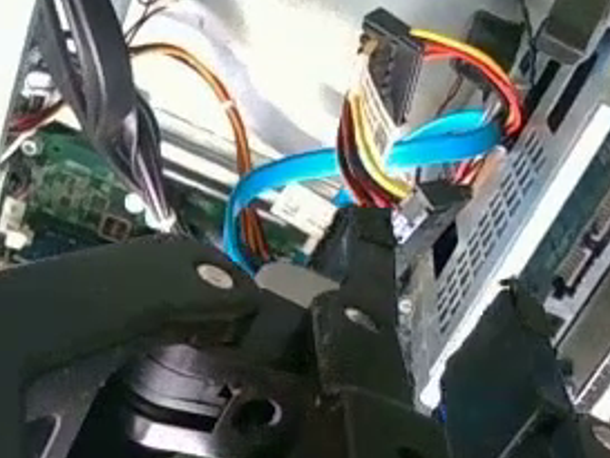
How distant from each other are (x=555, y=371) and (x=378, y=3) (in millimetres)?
227

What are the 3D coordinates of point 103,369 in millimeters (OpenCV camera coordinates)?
(-21, 15, 93)

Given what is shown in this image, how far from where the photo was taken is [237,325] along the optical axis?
107mm

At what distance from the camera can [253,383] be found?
0.10 meters

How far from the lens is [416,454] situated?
3.50 inches

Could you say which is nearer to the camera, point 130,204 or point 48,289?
point 48,289

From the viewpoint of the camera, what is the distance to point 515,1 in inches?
12.79

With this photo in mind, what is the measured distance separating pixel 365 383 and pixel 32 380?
0.131 feet

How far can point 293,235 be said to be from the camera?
1.020ft

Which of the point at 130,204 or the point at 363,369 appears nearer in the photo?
the point at 363,369

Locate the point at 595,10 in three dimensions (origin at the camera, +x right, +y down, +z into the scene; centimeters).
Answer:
(5.3, -3.9, 16.3)

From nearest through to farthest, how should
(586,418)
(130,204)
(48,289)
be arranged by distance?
1. (48,289)
2. (586,418)
3. (130,204)

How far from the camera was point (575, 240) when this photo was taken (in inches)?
8.06

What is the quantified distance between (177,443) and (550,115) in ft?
0.53

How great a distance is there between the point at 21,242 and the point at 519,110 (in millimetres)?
193

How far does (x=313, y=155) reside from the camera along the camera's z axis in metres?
0.24

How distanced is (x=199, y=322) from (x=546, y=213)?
0.12 meters

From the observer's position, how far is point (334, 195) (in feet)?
1.00

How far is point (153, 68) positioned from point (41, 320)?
0.868 feet

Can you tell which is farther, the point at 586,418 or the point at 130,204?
the point at 130,204

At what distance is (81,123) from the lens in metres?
0.26

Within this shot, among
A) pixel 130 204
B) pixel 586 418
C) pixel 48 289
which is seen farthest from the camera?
pixel 130 204

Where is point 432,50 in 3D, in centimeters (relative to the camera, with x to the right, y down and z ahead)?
(3.1, -4.3, 22.2)
